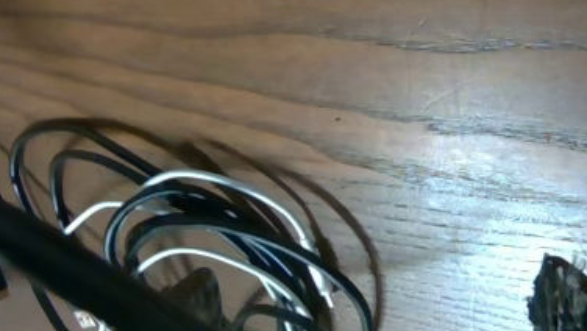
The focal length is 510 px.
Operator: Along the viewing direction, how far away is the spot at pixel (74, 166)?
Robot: The camera is 27.8 cm from the spot at pixel (74, 166).
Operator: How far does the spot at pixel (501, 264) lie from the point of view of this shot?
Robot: Depth: 16.3 cm.
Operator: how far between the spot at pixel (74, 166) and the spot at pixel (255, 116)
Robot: roughly 13.0 cm
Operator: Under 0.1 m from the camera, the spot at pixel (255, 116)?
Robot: No
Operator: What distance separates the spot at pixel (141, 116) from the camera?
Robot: About 23.0 cm.
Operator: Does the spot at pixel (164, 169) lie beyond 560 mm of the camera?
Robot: No
